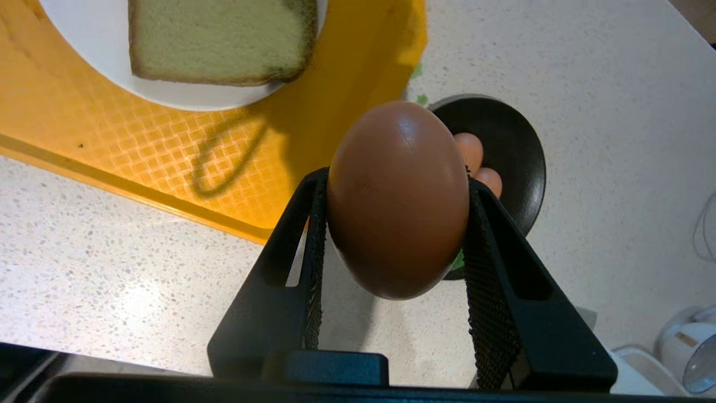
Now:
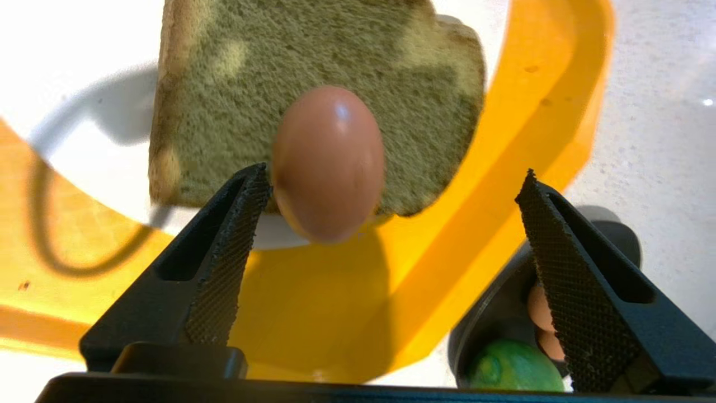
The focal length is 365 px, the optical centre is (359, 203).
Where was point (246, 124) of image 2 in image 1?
[171, 29]
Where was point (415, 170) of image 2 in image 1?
[277, 50]
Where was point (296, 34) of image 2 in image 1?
out of view
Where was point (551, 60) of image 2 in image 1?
out of view
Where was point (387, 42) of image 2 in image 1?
out of view
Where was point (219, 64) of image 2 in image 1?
out of view
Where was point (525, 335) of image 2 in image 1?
hidden
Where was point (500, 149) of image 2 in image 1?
[364, 52]
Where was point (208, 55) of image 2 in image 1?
out of view
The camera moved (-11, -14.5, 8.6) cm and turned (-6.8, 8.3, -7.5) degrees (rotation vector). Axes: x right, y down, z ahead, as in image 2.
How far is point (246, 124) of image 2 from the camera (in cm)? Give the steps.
Same point in image 1: (171, 29)
Lens distortion: small
With the camera's turn undone = (171, 29) rotated by (6.8, -8.3, 7.5) degrees = (113, -79)
Disparity in y = -79 - 124 = -203 px
Pixels from centre = -79 - 203 = -282 px
Depth = (focal length · move down - pixels from centre · move ahead) / disparity = (365 · (-14.5) - (-282) · 8.6) / (-203) = (-5292.5 - (-2425.2)) / (-203) = -2867.3 / (-203) = 14.1 cm
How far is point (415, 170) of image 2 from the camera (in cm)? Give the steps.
Same point in image 1: (277, 50)
Lens distortion: small
With the camera's turn undone = (277, 50) rotated by (6.8, -8.3, 7.5) degrees = (238, -26)
Disparity in y = -26 - 170 = -196 px
Pixels from centre = -26 - 203 = -229 px
Depth = (focal length · move down - pixels from centre · move ahead) / disparity = (365 · (-14.5) - (-229) · 8.6) / (-196) = (-5292.5 - (-1969.4)) / (-196) = -3323.1 / (-196) = 17.0 cm
